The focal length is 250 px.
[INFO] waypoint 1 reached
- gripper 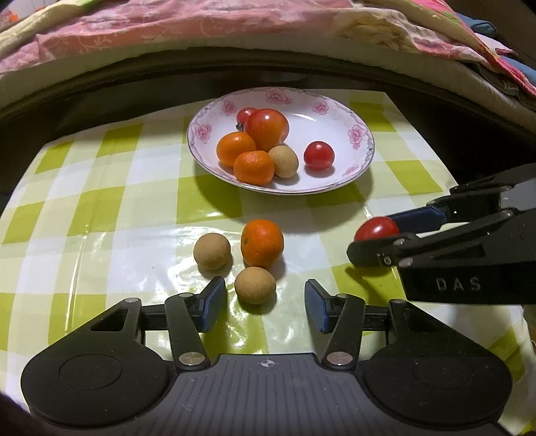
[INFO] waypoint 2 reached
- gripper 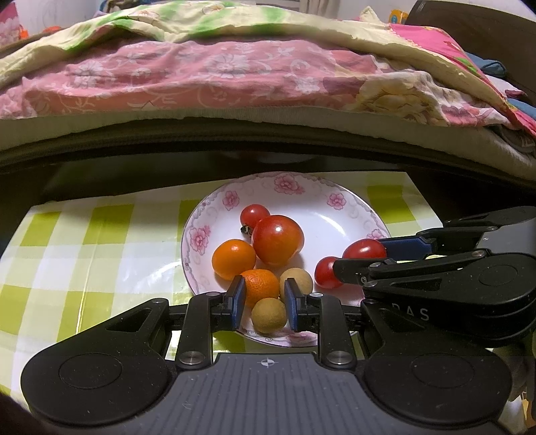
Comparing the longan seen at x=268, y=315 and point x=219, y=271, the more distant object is point x=219, y=271.
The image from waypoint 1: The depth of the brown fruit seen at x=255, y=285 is 6 in.
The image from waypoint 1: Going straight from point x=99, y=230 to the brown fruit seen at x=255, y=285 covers 6 in.
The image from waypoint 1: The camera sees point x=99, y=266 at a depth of 6 in.
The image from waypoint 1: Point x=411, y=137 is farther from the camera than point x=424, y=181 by 2 in.
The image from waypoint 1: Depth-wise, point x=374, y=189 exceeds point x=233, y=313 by 3 in.
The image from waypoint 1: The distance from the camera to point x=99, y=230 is 7 in.
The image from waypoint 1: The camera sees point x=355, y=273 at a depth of 7 in.
